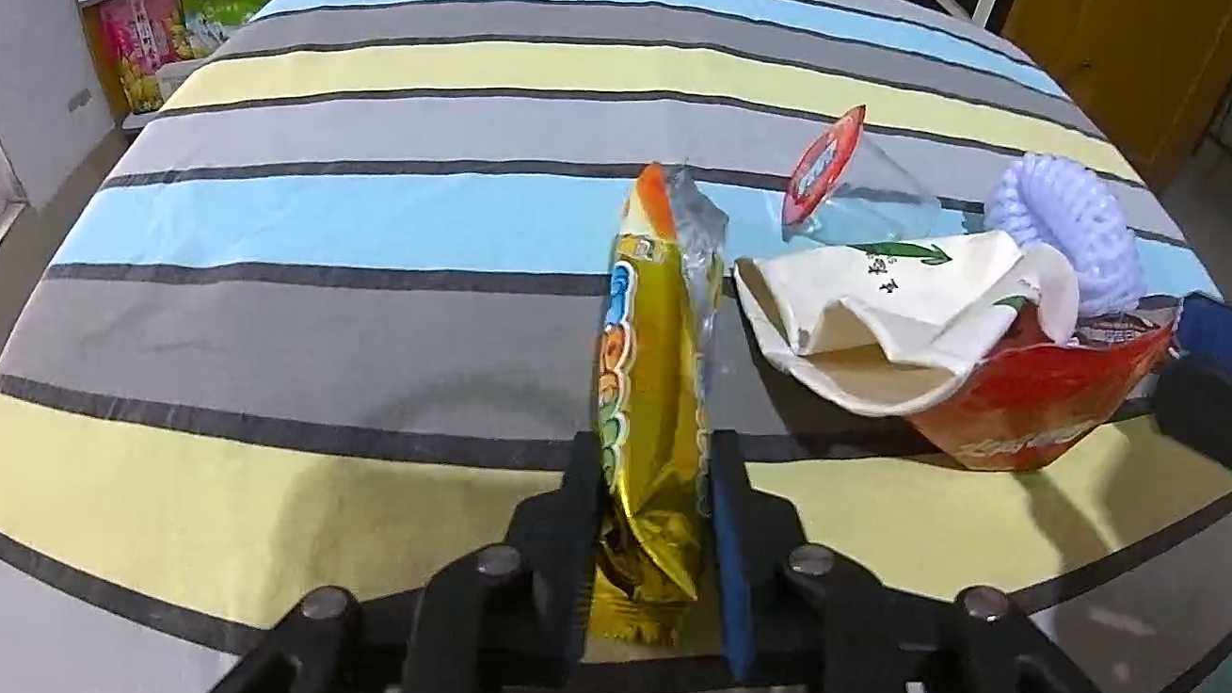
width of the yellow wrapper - 2 centimeters
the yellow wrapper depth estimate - 13 centimeters
